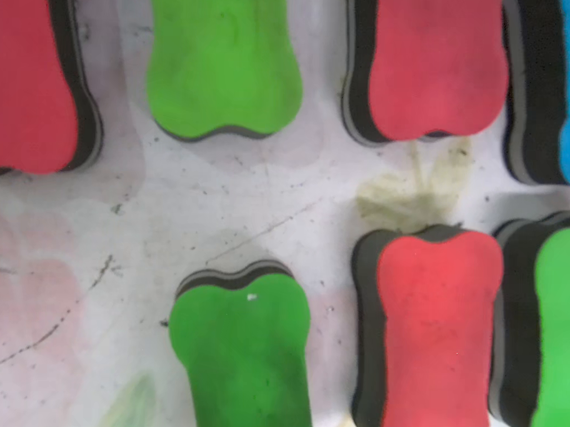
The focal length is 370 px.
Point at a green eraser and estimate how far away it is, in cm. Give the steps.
Location: (250, 390)
Edges: (193, 403), (307, 381)
Span in the image = √((307 - 193)² + (403 - 381)²) = 116 px
Real span ≈ 3.3 cm
Depth = focal length × real span / span in the image = 370 × 3.3 / 116 = 10.5 cm
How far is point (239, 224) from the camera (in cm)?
11.6
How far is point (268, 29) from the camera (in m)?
0.086
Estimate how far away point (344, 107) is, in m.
0.110
